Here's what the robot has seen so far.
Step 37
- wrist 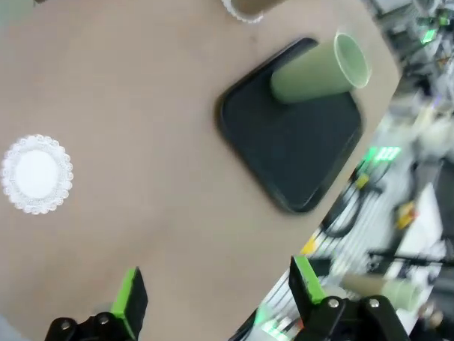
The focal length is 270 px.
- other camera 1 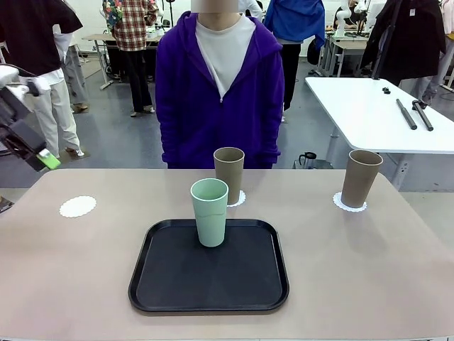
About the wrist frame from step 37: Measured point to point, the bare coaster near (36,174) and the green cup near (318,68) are 0.39 metres apart.
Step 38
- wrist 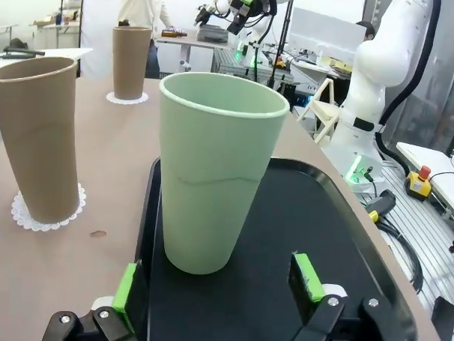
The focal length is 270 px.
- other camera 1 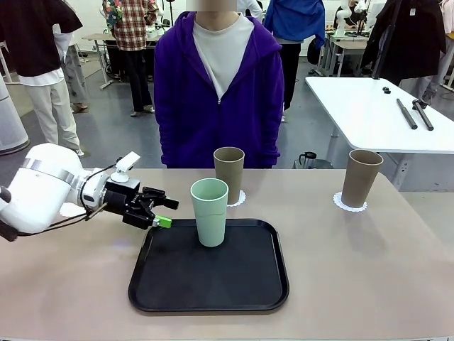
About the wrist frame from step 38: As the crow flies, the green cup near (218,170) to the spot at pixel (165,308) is 0.12 metres.
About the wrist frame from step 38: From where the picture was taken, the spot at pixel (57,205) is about 0.23 metres away.
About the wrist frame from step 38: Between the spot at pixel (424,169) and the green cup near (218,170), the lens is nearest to the green cup near (218,170).
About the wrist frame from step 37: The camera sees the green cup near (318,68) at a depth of 0.35 metres.
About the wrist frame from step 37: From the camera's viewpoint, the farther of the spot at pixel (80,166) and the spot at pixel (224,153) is the spot at pixel (224,153).
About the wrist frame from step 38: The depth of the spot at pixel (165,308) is 0.19 metres.
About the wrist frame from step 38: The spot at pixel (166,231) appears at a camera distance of 0.21 metres.
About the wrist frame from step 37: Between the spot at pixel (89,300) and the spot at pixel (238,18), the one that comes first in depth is the spot at pixel (89,300).
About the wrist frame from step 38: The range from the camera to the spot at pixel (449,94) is 2.08 metres.
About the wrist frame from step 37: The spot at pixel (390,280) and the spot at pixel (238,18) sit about 0.74 metres from each other.
